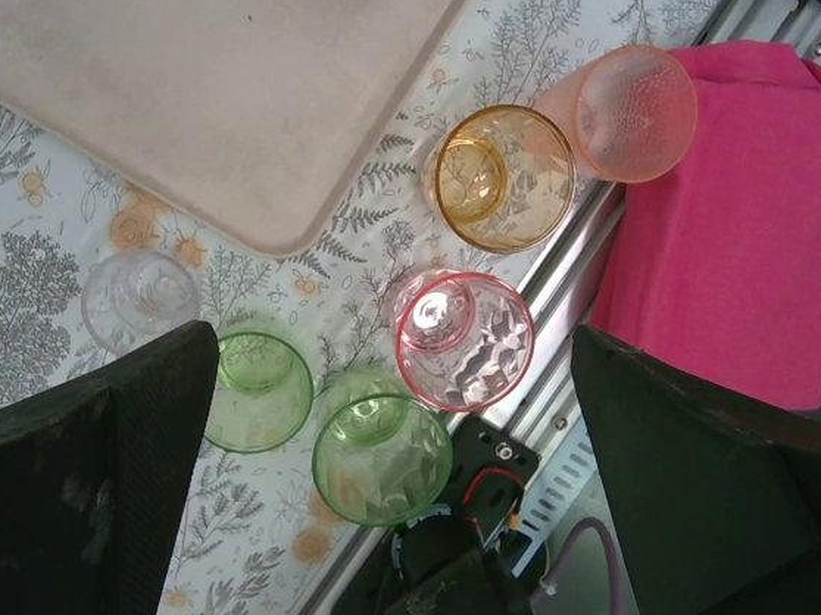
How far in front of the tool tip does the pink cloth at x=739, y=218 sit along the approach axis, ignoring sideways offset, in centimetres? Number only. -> 20.0
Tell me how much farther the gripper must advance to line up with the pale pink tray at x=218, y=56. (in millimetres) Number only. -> 258
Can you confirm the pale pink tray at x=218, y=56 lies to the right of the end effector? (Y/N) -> N
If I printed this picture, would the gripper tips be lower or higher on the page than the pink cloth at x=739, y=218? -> lower
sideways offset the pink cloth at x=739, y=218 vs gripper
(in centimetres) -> 24.0 to the right
